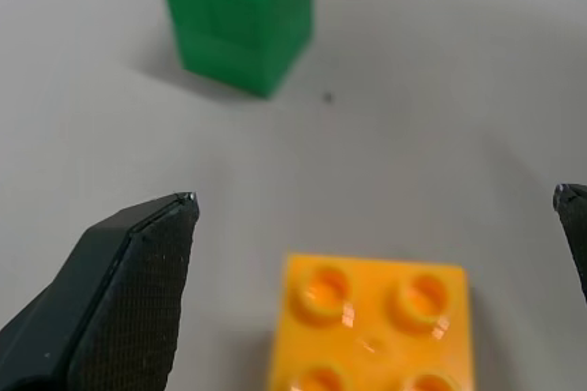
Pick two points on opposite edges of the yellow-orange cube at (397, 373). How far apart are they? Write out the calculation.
Actual size ~ 3.4 cm
Opposite edges: (270, 365), (474, 378)
Size in pixels = sqrt((474 - 270)**2 + (378 - 365)**2) = 204 px
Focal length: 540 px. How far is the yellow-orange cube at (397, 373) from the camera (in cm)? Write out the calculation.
Depth = focal length * actual size / size in pixels = 540 * 3.4 / 204 = 9.0 cm
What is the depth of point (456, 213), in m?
0.136
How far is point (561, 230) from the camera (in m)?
0.130
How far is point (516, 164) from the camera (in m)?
0.145
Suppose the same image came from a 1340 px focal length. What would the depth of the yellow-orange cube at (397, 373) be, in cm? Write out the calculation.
Depth = focal length * actual size / size in pixels = 1340 * 3.4 / 204 = 22.3 cm
